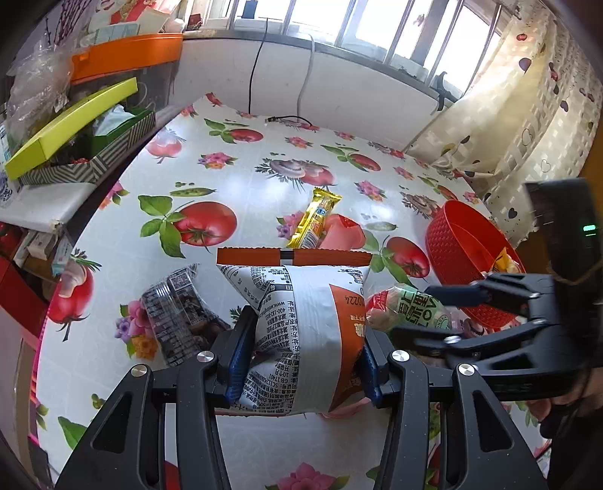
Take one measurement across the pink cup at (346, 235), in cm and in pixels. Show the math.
Actual span: about 4.2 cm
Edge pixels: (324, 229), (365, 241)
Span in pixels = sqrt((365 - 324)^2 + (241 - 229)^2) = 43 px
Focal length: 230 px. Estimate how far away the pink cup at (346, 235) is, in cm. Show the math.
Depth = focal length * actual span / span in pixels = 230 * 4.2 / 43 = 22.5 cm
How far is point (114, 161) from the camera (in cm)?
26.6
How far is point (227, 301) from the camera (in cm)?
17.9
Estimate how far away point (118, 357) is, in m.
0.12
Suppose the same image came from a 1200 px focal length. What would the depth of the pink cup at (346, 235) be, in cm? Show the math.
Depth = focal length * actual span / span in pixels = 1200 * 4.2 / 43 = 117.2 cm
